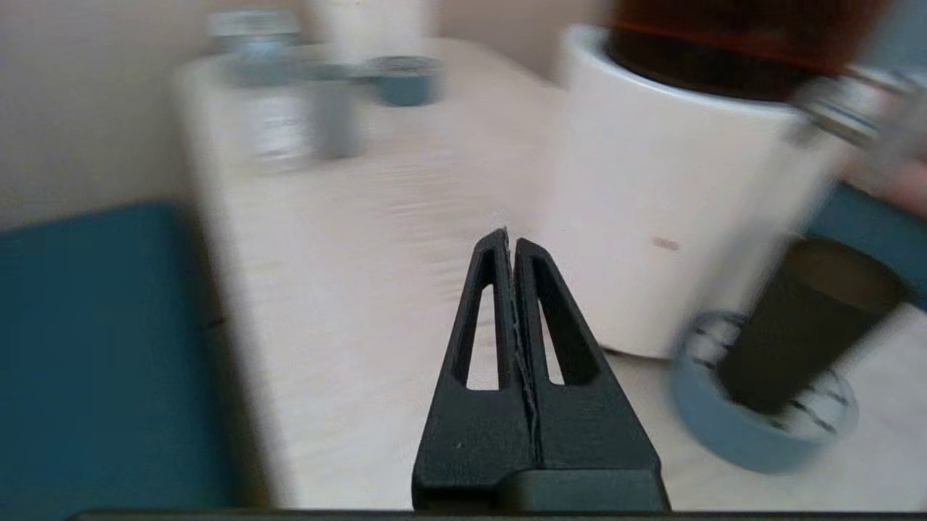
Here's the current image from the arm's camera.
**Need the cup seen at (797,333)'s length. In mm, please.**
135

